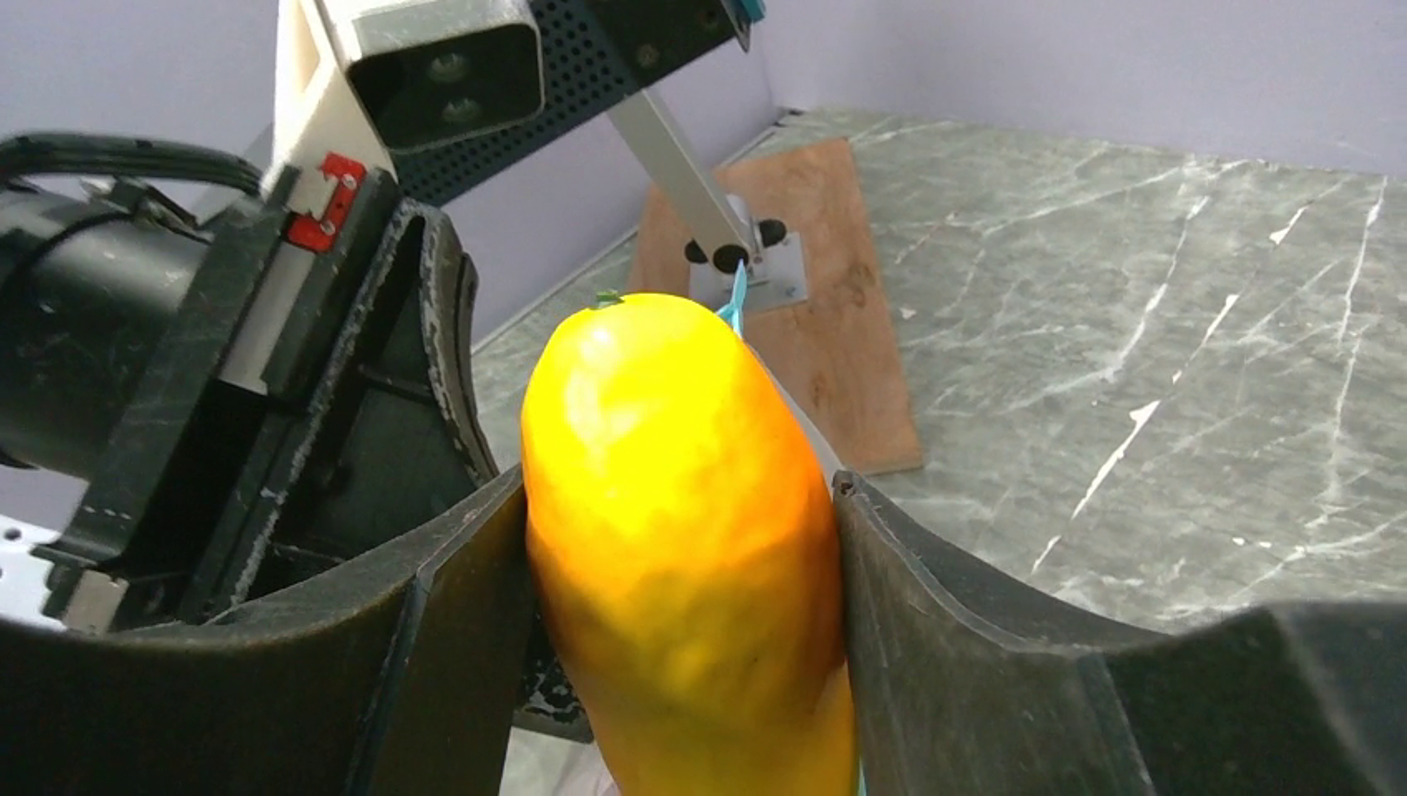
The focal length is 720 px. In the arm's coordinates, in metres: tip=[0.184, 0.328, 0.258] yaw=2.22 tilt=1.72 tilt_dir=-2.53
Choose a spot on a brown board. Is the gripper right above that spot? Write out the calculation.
Brown board: at (823, 340)
Where the gripper would land: (688, 484)
Offset right in the picture: about 0.016 m
Offset up in the picture: about 0.323 m
Picture right, in the arm's axes = (cos(yaw), sin(yaw)) = (cos(2.22), sin(2.22)) = (-0.605, 0.797)
Picture up, in the arm's axes = (-sin(yaw), cos(yaw)) = (-0.797, -0.605)
Move = offset right * picture right + offset up * picture up = 0.016 * (-0.605, 0.797) + 0.323 * (-0.797, -0.605) = (-0.267, -0.183) m
Goal = tip + move = (0.184, 0.328) + (-0.267, -0.183) = (-0.083, 0.145) m
Length of the move = sqrt((-0.267)^2 + (-0.183)^2) = 0.324 m
Lined up (within 0.02 m)? 0.324 >= 0.02, so no
